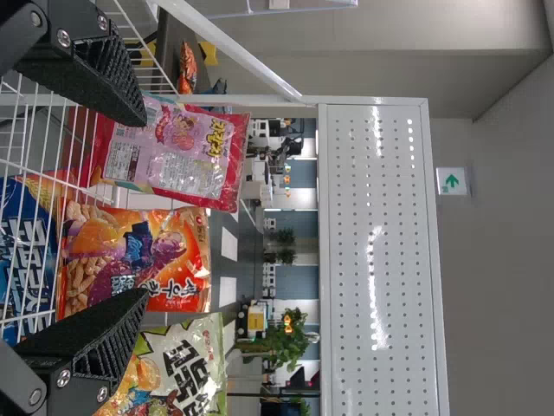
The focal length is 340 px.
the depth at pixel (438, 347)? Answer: 0.520 m
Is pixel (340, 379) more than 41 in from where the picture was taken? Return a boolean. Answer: False
